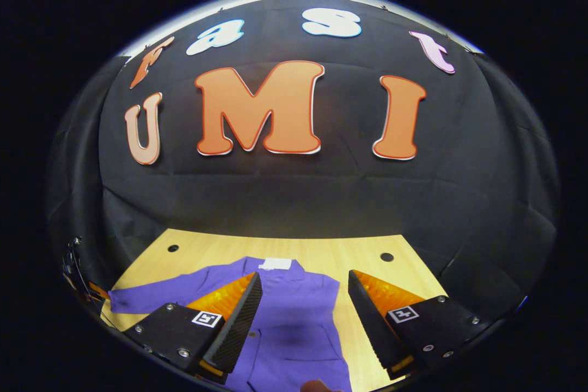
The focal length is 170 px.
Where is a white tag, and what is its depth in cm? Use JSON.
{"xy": [274, 264], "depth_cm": 51.4}
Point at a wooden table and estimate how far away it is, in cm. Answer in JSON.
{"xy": [363, 255], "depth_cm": 56.9}
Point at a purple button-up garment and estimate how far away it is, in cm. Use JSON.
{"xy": [291, 322], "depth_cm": 31.3}
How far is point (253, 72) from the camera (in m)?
0.31
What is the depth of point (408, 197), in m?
0.53
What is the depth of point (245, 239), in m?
0.66
